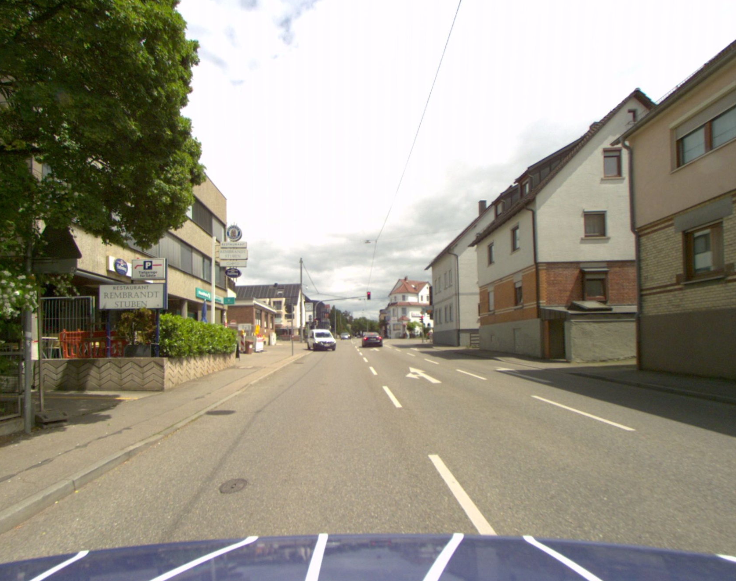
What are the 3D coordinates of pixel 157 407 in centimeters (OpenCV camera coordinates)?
(-460, 255, 802)

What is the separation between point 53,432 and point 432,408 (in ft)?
21.9

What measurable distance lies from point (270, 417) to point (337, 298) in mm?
41623

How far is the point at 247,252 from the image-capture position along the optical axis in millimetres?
16557

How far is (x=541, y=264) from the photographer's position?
2026cm

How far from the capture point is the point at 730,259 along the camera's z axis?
35.2ft

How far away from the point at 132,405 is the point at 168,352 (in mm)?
1910

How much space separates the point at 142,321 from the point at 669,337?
1464 centimetres

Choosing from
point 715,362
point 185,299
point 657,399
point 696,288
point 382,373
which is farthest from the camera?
point 185,299

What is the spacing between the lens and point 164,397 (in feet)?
30.8

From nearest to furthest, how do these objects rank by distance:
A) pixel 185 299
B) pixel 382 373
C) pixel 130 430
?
1. pixel 130 430
2. pixel 382 373
3. pixel 185 299

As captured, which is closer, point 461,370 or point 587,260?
point 461,370

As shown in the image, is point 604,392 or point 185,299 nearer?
point 604,392

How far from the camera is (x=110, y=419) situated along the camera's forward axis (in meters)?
6.83

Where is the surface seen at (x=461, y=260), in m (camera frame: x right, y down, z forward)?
(7.53, -2.30, 34.81)

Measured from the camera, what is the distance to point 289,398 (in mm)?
9533

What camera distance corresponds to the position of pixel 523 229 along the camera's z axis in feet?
72.6

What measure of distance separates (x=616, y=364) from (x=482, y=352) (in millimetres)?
8676

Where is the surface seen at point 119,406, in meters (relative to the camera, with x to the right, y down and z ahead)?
(-5.60, 2.59, 8.17)

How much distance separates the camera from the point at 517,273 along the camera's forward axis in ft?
74.7

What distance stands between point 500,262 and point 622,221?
631 centimetres

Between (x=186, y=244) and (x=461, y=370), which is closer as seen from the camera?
(x=461, y=370)

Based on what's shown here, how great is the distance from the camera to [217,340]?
44.6 ft
